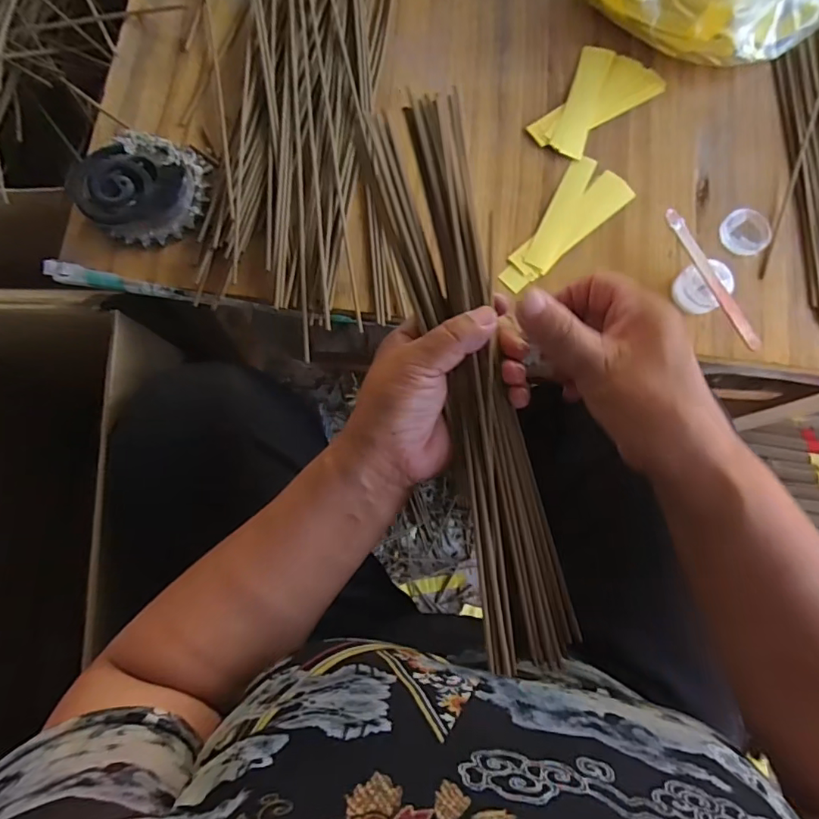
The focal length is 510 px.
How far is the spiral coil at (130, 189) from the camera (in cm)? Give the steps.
Edge pixels: (65, 188), (211, 188)
True size ≈ 10.9 cm
Size in pixels = 211 - 65 = 146 px
Distance = focal length × true size / size in pixels = 510 × 10.9 / 146 = 38.1 cm
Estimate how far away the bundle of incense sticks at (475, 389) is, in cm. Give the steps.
Edge pixels: (409, 105), (538, 665)
True size ≈ 32.1 cm
Size in pixels = √((538 - 409)² + (665 - 105)²) = 575 px
Distance = focal length × true size / size in pixels = 510 × 32.1 / 575 = 28.5 cm
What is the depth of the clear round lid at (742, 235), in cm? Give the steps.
Edge pixels: (718, 232), (771, 232)
True size ≈ 4.3 cm
Size in pixels = 771 - 718 = 53 px
Distance = focal length × true size / size in pixels = 510 × 4.3 / 53 = 41.4 cm
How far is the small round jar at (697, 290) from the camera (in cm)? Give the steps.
Edge pixels: (671, 288), (734, 288)
True size ≈ 5.0 cm
Size in pixels = 734 - 671 = 63 px
Distance = focal length × true size / size in pixels = 510 × 5.0 / 63 = 40.5 cm
